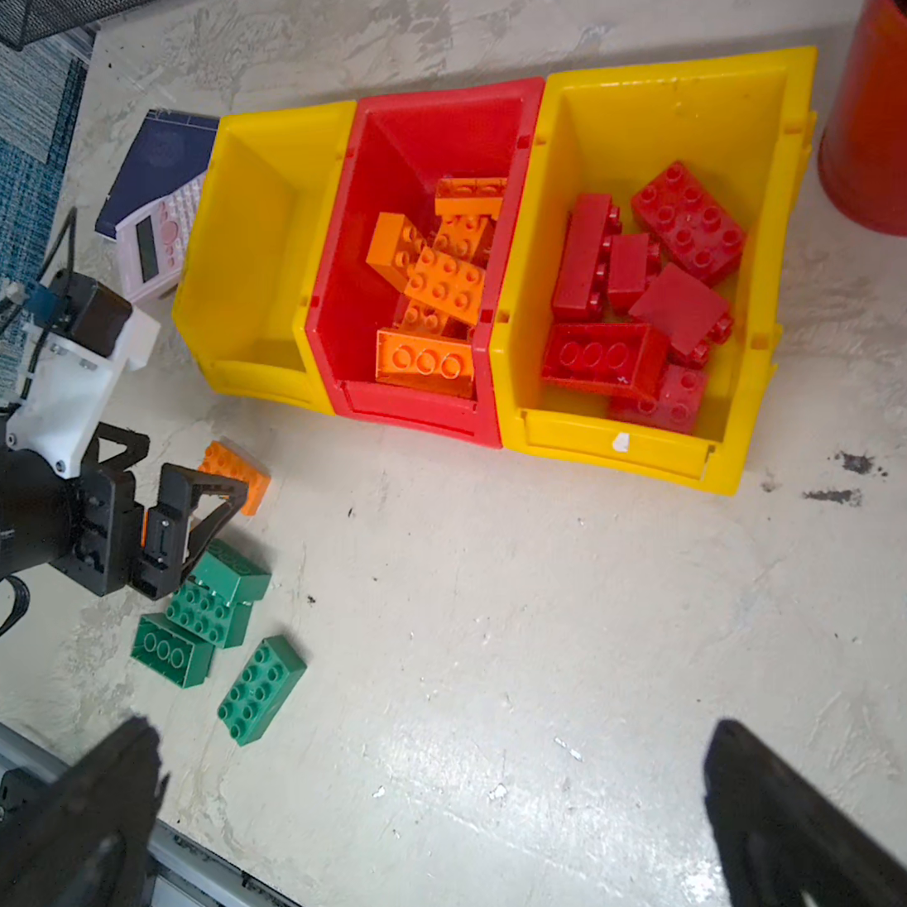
<question>Suppose the image is mirrored across its horizontal midline. Is the yellow bin at (725, 116) then left or right of centre?</question>
<answer>Right</answer>
<question>Bucketing x into two bins where bin 0 is the right half, which does the green brick at (272, 671) fall in, column 0 or column 1?</question>
<answer>Column 1</answer>
